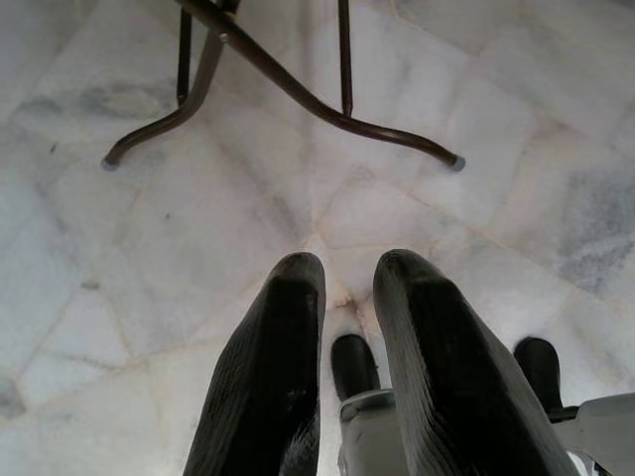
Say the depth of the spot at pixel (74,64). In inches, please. I'd estimate 31.7 in.
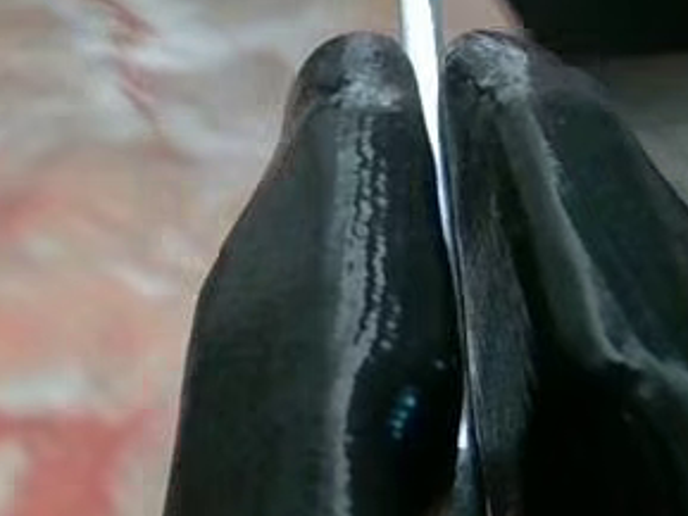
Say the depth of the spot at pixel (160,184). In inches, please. I'd estimate 12.7 in.
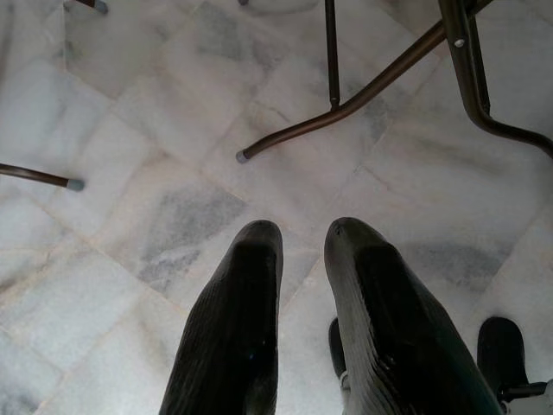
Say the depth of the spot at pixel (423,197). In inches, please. I'd estimate 25.9 in.
